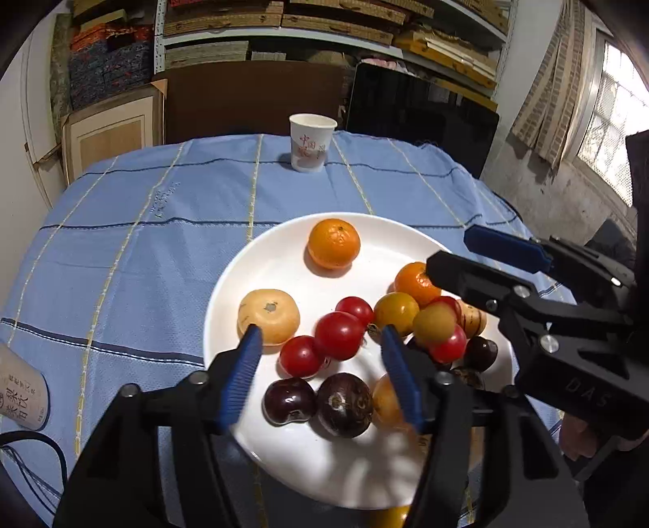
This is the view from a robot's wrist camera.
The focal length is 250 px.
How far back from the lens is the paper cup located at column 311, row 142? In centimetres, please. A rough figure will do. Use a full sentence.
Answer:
The paper cup located at column 311, row 142 appears at a camera distance of 34 cm.
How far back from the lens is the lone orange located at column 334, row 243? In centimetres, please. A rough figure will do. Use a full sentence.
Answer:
The lone orange located at column 334, row 243 appears at a camera distance of 21 cm.
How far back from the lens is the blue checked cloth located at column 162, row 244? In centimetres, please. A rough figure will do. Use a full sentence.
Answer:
The blue checked cloth located at column 162, row 244 appears at a camera distance of 23 cm.
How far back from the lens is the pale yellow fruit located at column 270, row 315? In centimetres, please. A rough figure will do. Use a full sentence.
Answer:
The pale yellow fruit located at column 270, row 315 appears at a camera distance of 16 cm.
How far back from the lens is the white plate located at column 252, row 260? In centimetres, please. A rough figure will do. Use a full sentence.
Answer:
The white plate located at column 252, row 260 appears at a camera distance of 20 cm.
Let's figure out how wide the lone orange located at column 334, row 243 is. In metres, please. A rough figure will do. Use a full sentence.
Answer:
The width of the lone orange located at column 334, row 243 is 0.05 m.
